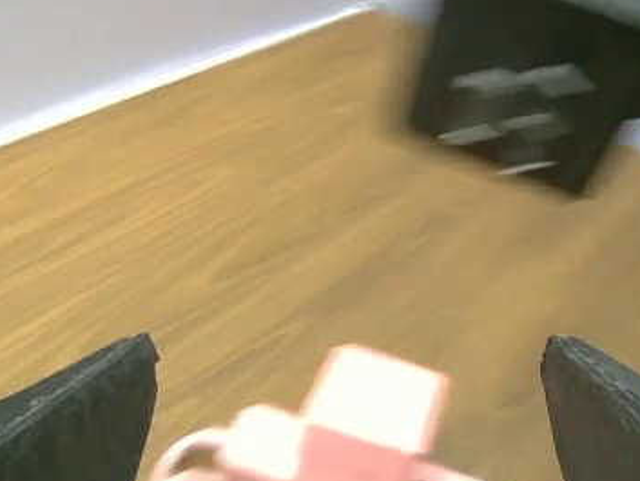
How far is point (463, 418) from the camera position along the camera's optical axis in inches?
17.33

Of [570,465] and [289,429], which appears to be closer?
[570,465]

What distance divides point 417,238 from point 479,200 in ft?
0.258

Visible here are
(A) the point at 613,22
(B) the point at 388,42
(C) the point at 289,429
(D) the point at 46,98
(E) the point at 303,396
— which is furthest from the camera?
(B) the point at 388,42

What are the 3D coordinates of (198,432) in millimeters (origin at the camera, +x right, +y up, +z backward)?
(-70, -112, -414)

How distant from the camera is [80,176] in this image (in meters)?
0.574

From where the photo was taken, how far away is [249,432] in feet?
1.331

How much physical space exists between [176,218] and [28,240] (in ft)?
0.342

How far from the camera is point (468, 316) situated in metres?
0.502

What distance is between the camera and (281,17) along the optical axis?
2.505 ft

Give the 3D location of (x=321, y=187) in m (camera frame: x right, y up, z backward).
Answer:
(0.002, 0.043, -0.592)

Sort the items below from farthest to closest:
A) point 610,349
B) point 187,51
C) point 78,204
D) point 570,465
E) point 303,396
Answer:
point 187,51, point 78,204, point 610,349, point 303,396, point 570,465

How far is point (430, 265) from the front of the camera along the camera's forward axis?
536 millimetres

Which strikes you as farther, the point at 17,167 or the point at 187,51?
the point at 187,51

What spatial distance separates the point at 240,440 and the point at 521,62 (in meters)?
0.288

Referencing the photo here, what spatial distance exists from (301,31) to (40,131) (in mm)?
303

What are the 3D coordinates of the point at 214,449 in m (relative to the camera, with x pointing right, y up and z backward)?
(-0.061, -0.121, -0.413)

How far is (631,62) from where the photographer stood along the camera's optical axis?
0.168 metres

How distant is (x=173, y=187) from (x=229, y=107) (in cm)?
12.2

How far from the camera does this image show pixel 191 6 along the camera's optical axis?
68.1 cm

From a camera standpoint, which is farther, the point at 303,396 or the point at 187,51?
the point at 187,51

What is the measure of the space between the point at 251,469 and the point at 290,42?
1.623 feet

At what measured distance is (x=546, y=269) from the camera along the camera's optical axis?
54.4 centimetres
